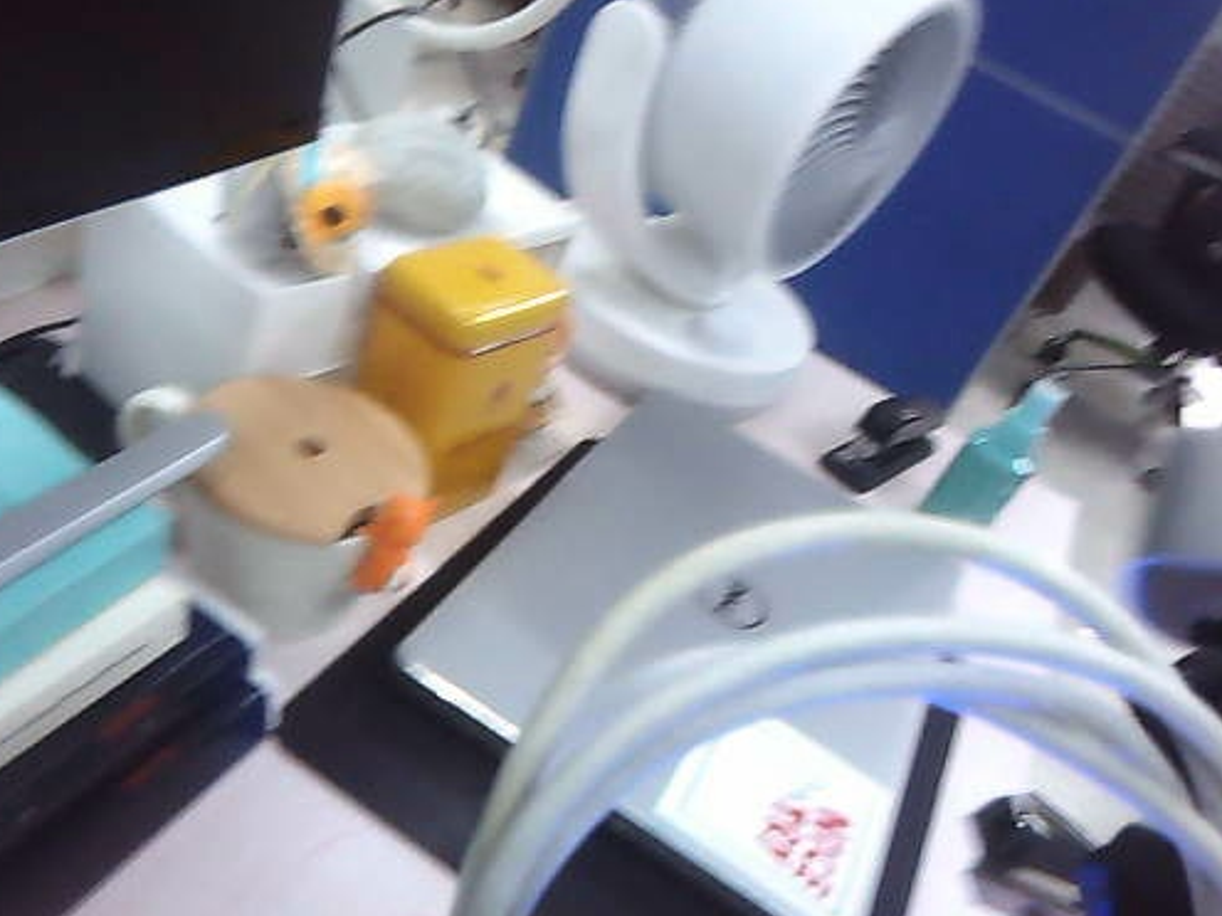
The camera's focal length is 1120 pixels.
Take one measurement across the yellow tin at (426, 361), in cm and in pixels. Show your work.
Real size ≈ 9.8 cm
Edge pixels: (359, 340), (537, 397)
Size in the image = √((537 - 359)² + (397 - 340)²) = 187 px
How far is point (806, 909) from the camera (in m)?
0.455
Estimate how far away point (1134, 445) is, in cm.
255.9
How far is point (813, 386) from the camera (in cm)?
83.6
